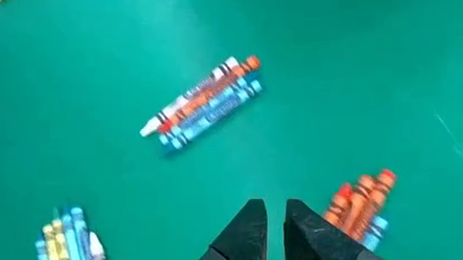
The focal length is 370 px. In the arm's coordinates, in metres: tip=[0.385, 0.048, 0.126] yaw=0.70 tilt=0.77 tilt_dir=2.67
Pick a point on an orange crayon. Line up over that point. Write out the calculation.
Orange crayon: at (250, 66)
Going straight down, the gripper lands at: (338, 253)
Offset right in the picture ~ -0.052 m
Offset up in the picture ~ 0.135 m
Picture right, in the arm's axes = (cos(yaw), sin(yaw)) = (cos(0.70), sin(0.70)) = (0.765, 0.644)
Picture up, in the arm's axes = (-sin(yaw), cos(yaw)) = (-0.644, 0.765)
Move = offset right * picture right + offset up * picture up = -0.052 * (0.765, 0.644) + 0.135 * (-0.644, 0.765) = (-0.127, 0.070) m
Target = tip + move = (0.385, 0.048) + (-0.127, 0.070) = (0.258, 0.118) m
Length of the move = sqrt((-0.127)**2 + 0.070**2) = 0.145 m
Lined up before moving (within 0.02 m)? 0.145 >= 0.02, so no
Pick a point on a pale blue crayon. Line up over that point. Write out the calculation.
Pale blue crayon: at (239, 96)
Going straight down, the gripper lands at: (338, 253)
Offset right in the picture ~ -0.059 m
Offset up in the picture ~ 0.110 m
Picture right, in the arm's axes = (cos(yaw), sin(yaw)) = (cos(0.70), sin(0.70)) = (0.765, 0.644)
Picture up, in the arm's axes = (-sin(yaw), cos(yaw)) = (-0.644, 0.765)
Move = offset right * picture right + offset up * picture up = -0.059 * (0.765, 0.644) + 0.110 * (-0.644, 0.765) = (-0.116, 0.046) m
Target = tip + move = (0.385, 0.048) + (-0.116, 0.046) = (0.269, 0.094) m
Length of the move = sqrt((-0.116)**2 + 0.046**2) = 0.125 m
Lined up before moving (within 0.02 m)? 0.125 >= 0.02, so no
